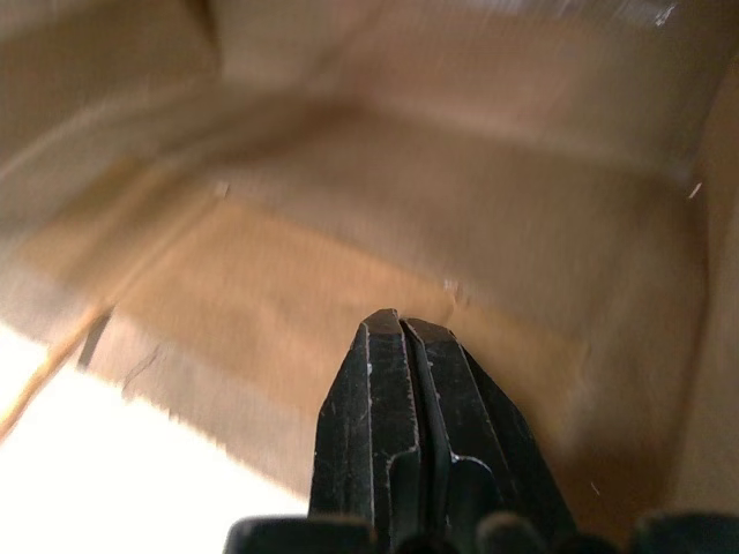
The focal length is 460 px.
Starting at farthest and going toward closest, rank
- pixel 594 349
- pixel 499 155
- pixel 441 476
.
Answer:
1. pixel 499 155
2. pixel 594 349
3. pixel 441 476

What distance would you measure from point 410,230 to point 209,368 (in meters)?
0.067

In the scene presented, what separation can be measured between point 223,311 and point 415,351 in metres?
0.065

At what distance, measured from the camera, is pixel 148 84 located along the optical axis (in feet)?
0.587

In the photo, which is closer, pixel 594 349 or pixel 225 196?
pixel 594 349

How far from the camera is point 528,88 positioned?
5.72 inches

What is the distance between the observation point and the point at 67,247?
0.478ft

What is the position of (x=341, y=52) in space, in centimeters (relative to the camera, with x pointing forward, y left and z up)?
(17.0, 0.8, 8.4)

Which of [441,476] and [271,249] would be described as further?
[271,249]

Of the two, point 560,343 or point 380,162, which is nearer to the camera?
point 560,343

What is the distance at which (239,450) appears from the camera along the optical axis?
10.2cm

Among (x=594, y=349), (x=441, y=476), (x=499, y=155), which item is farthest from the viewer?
(x=499, y=155)

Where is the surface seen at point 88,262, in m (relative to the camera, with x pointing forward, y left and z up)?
(0.141, 0.086, 0.004)

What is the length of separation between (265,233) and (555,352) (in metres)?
0.088

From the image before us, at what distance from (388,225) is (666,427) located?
0.083 metres

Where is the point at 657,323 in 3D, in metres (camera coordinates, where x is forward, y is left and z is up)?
(0.102, -0.067, -0.011)

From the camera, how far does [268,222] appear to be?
14.3 cm

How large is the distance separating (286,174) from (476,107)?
68mm

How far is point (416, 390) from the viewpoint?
7.0cm

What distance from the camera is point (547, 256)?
120 millimetres

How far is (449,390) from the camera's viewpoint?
2.70 inches

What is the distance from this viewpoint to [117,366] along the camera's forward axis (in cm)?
12.0

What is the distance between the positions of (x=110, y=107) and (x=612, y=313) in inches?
7.24
